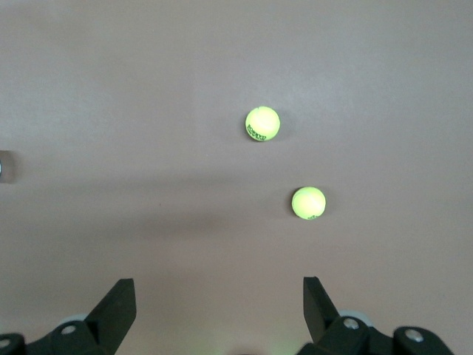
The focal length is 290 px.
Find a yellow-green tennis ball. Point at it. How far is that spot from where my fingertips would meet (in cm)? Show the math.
Where the fingertips would meet: at (219, 282), depth: about 16.4 cm
Yellow-green tennis ball: at (261, 123), depth: about 54.8 cm
Forward = object depth - fingertip depth = 54.8 - 16.4 = 38.4 cm
Right of the fingertips: about 5.6 cm
Down from the fingertips: about -16.5 cm
Straight-line distance = sqrt(forward^2 + right^2 + down^2) = sqrt(38.4^2 + 5.6^2 + (-16.5)^2) = 42.2 cm
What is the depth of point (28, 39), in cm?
59.2
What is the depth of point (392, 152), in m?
0.604
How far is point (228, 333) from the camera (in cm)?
68.8
